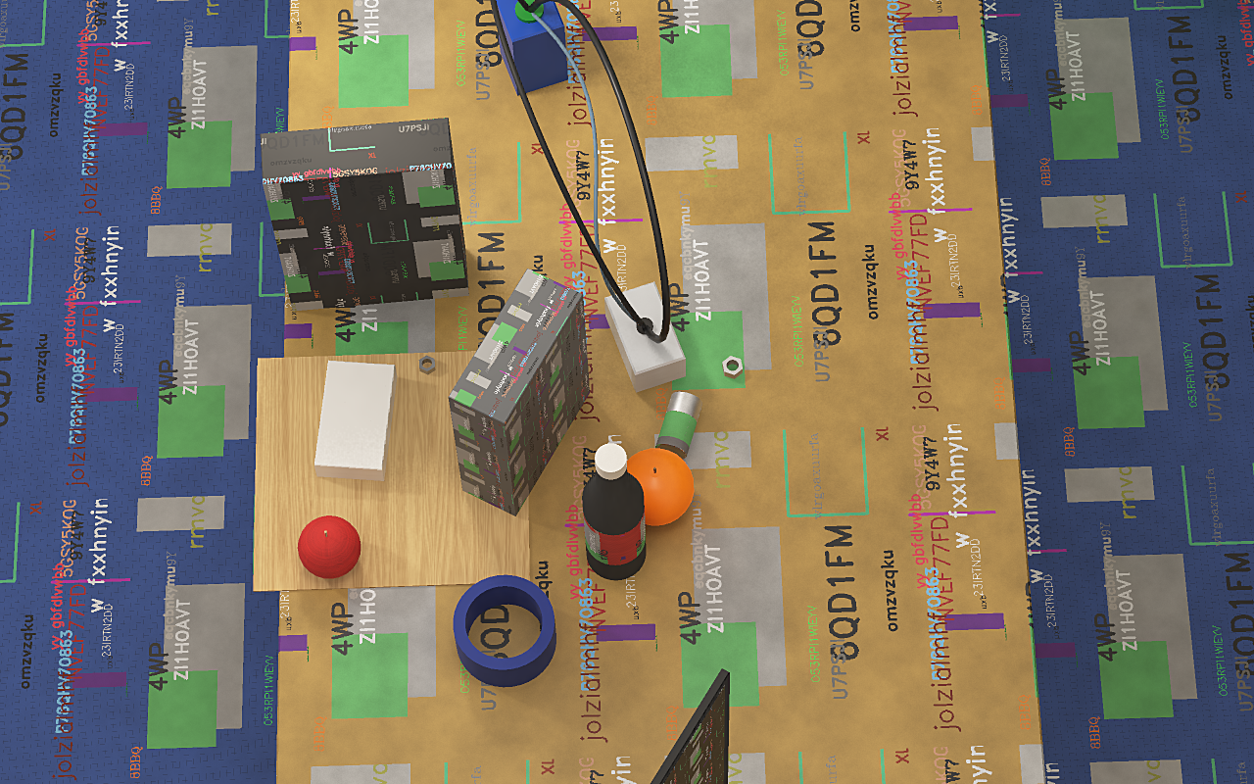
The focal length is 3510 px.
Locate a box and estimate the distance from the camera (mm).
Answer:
(356,420), 3551 mm

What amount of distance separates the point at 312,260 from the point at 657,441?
0.394m

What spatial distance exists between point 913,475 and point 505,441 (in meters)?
0.445

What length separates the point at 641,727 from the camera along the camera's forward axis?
343.7cm

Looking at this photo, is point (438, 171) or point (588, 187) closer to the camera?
point (438, 171)

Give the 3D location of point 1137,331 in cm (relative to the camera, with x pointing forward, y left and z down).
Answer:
(458.1, -66.7, -7.9)

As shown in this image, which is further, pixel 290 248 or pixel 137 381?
pixel 137 381

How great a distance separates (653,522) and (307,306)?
442mm

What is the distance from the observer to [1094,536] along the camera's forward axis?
4458 millimetres

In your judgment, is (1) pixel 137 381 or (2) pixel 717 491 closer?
(2) pixel 717 491

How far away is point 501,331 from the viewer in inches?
132.86

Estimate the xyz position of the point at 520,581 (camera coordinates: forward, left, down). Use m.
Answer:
(3.454, 0.105, 0.187)

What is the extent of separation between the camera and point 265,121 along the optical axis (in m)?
4.743

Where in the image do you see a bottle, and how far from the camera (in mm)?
(613, 516), 3371 mm

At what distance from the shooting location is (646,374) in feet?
11.685

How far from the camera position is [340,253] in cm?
353.5

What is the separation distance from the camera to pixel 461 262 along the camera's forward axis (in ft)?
11.730

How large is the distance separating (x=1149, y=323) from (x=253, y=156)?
121.5cm

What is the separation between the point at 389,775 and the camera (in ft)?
11.223
